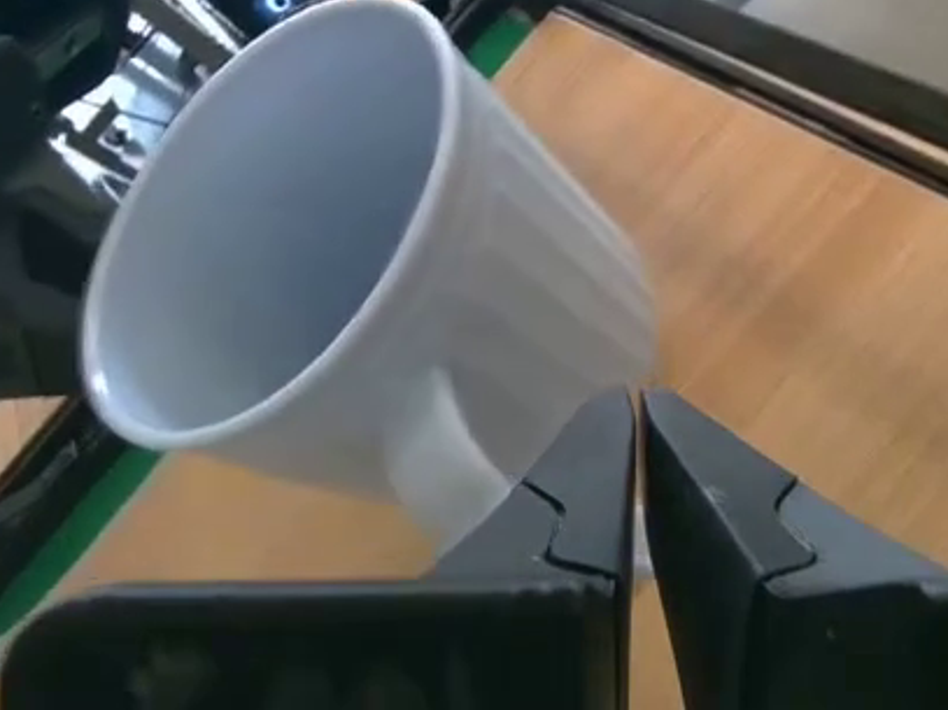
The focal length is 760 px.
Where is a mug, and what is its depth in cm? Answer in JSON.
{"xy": [364, 194], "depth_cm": 15.5}
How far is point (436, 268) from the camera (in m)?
0.11
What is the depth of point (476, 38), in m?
0.52
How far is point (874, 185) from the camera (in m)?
0.16
